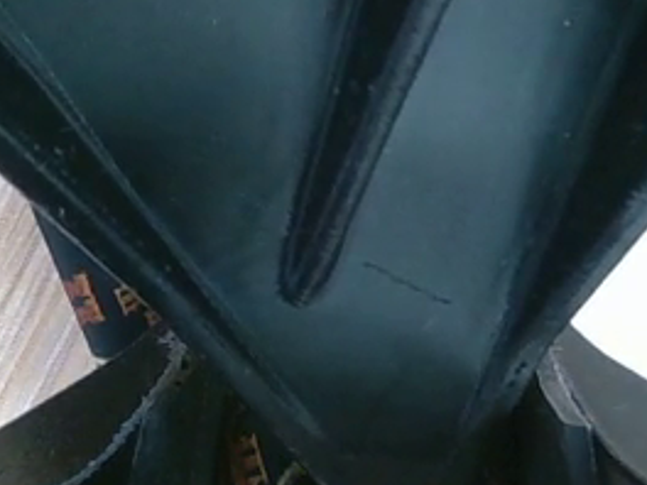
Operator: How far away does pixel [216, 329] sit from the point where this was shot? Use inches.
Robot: 3.3 inches
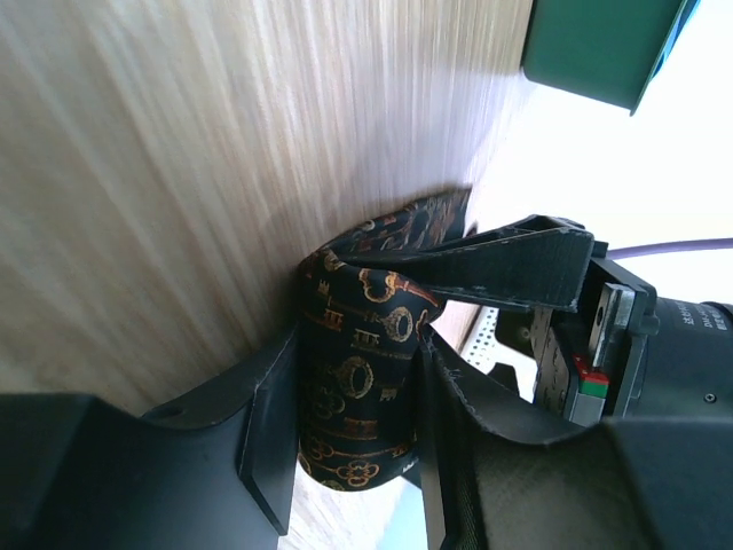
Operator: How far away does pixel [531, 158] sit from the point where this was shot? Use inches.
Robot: 23.2 inches
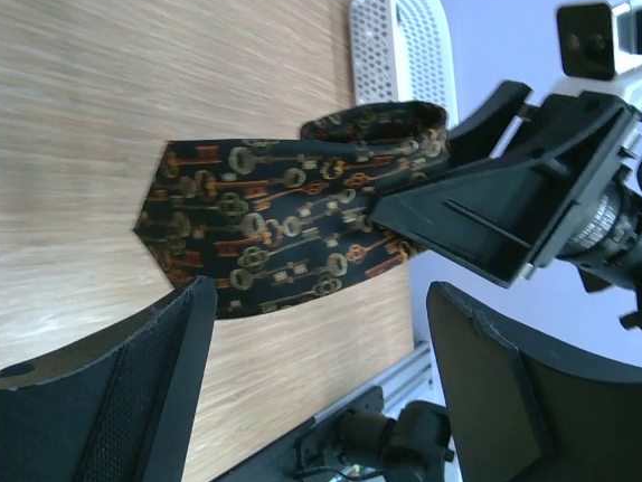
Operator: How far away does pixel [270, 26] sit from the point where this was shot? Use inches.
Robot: 19.7 inches
